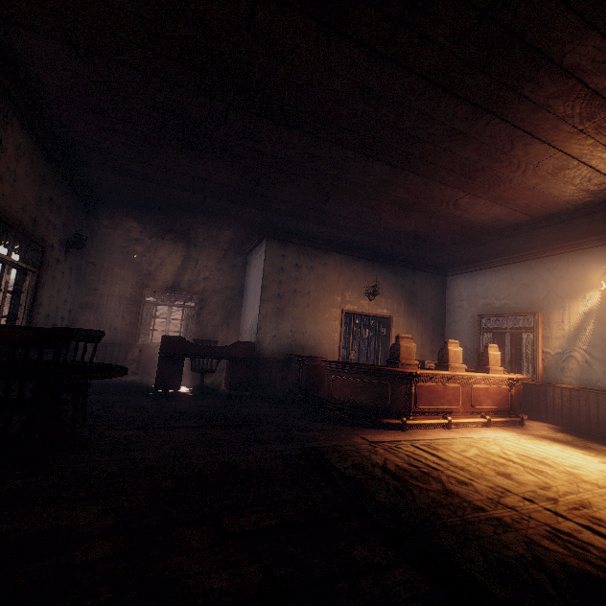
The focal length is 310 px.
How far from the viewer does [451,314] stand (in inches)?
371

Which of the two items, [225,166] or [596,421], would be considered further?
[596,421]

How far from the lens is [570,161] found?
4049 millimetres

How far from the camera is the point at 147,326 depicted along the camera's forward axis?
316 inches

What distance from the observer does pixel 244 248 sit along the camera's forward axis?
9.18 meters

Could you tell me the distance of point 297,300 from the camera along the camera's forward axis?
25.2 ft

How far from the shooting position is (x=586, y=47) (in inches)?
102

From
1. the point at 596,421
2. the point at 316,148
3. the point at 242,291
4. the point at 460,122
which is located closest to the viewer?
the point at 460,122

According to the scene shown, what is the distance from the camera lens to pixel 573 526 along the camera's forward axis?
7.87 feet

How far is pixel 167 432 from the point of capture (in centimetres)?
393

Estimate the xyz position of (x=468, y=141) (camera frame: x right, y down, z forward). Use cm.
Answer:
(207, -202, 384)

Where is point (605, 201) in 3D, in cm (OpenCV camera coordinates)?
(489, -163, 495)

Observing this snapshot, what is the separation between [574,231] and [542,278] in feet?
4.50

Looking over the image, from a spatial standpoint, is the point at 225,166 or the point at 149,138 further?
the point at 225,166

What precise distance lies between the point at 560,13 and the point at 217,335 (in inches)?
330

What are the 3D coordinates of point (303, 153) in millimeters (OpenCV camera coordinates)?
(9, -2126, 4386)

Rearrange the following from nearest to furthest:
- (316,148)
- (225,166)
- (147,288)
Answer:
(316,148) < (225,166) < (147,288)

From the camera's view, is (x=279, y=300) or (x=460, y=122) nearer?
(x=460, y=122)

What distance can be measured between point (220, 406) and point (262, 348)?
1.85 m

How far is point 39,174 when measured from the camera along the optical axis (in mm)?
4446

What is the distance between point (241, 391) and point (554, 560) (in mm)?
5588

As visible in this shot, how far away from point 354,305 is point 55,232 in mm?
6528

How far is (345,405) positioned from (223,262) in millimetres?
5627
